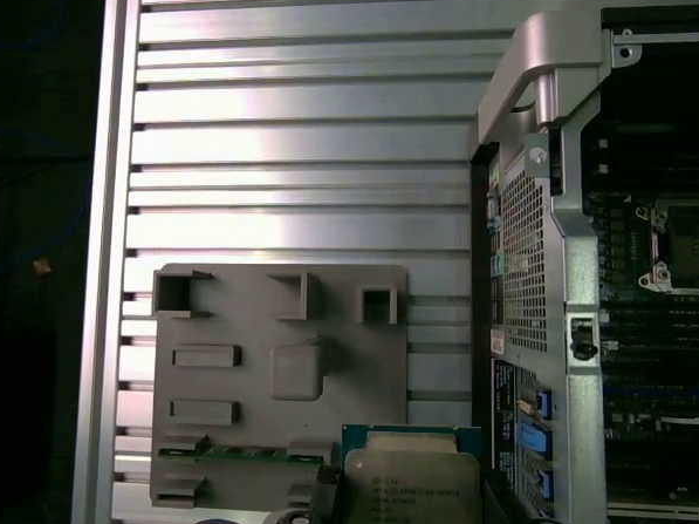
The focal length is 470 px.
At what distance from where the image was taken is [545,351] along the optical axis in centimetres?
24.8

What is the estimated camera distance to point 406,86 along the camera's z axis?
0.408 m

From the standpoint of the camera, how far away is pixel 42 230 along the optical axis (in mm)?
1267

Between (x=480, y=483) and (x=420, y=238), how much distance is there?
0.268m

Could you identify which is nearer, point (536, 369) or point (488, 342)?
point (536, 369)

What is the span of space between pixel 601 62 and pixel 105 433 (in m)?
0.452

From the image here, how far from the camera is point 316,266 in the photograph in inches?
15.63

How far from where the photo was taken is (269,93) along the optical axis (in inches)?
16.48

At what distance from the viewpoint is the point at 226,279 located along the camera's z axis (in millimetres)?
400

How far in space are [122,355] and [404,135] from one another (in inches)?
12.41

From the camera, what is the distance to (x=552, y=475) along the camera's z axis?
0.232 meters

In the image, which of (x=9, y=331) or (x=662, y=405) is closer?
(x=662, y=405)

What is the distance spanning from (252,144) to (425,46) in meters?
0.176

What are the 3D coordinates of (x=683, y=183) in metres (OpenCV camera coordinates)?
(0.262, -0.062, 0.367)

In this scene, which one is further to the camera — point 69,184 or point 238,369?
point 69,184

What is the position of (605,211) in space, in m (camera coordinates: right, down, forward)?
(0.203, -0.040, 0.369)

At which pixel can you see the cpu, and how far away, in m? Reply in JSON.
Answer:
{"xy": [411, 498], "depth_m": 0.141}

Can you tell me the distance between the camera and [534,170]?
0.246 meters
